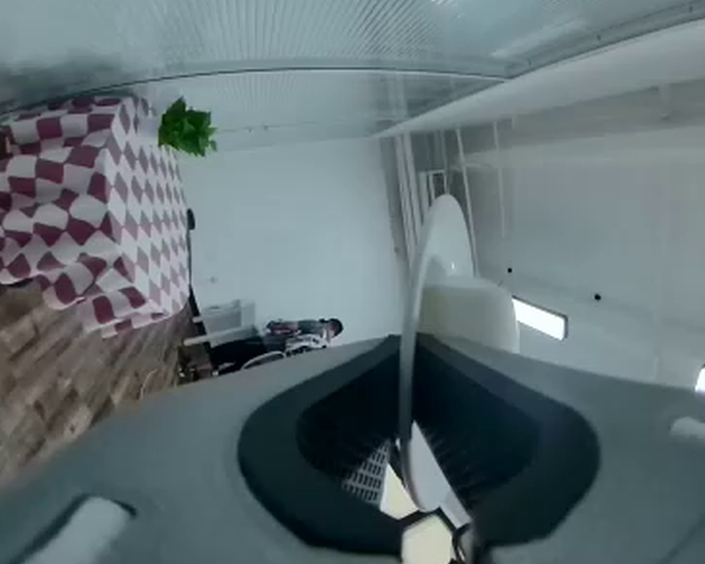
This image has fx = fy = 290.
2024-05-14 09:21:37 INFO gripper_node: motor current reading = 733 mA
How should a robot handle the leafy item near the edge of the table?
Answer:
Grip it gently so the leaves aren't crushed or torn.
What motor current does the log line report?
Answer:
733 mA
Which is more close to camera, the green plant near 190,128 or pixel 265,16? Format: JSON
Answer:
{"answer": "pixel 265,16"}
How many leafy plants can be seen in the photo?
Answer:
There is one leafy plant.
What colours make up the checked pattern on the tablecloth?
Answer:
Dark red and white
